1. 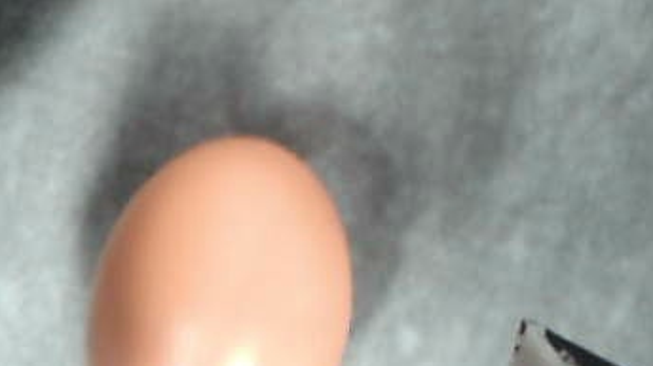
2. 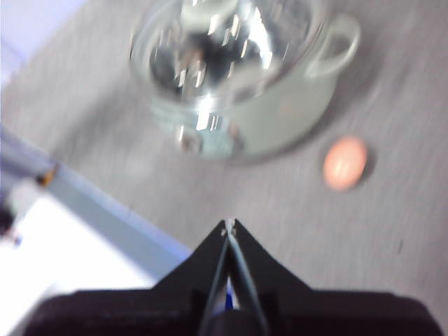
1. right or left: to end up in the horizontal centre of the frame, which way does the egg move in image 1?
Right
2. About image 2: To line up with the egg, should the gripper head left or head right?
Right
